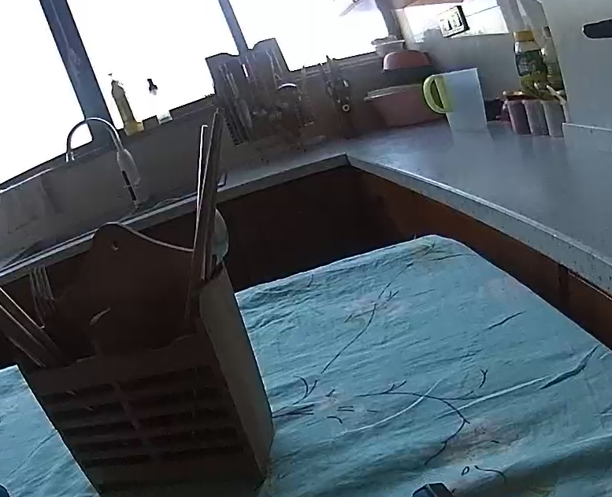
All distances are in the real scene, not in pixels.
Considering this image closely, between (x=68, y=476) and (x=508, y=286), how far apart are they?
0.458 metres

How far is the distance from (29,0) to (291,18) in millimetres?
1126

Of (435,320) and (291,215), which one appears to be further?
(291,215)

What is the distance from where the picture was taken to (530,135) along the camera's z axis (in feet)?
3.140

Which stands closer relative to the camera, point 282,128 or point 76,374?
point 76,374

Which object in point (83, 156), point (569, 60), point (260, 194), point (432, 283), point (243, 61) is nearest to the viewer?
point (432, 283)

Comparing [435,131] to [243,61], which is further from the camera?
[243,61]

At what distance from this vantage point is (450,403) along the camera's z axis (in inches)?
12.73

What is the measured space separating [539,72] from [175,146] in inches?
49.14

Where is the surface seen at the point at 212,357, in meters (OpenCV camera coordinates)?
(-0.053, 0.062, 0.270)

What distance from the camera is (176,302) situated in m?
0.318

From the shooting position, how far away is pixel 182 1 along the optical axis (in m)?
1.807

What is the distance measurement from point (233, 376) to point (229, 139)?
1.451m

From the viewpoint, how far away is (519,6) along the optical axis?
1.088 meters

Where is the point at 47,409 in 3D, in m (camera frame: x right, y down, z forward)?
(-0.180, 0.110, 0.291)

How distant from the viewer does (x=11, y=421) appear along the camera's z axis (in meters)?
0.454

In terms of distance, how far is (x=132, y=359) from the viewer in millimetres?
274

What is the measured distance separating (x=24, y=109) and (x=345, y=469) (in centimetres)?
209.3

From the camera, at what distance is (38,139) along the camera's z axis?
1.842 metres

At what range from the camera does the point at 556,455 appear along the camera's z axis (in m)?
0.245

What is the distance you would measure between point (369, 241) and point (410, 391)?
989mm

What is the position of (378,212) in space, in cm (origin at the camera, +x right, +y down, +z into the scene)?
(17.5, -9.0, 116.4)

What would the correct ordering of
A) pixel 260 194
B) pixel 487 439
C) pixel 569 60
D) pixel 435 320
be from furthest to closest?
pixel 260 194 → pixel 569 60 → pixel 435 320 → pixel 487 439
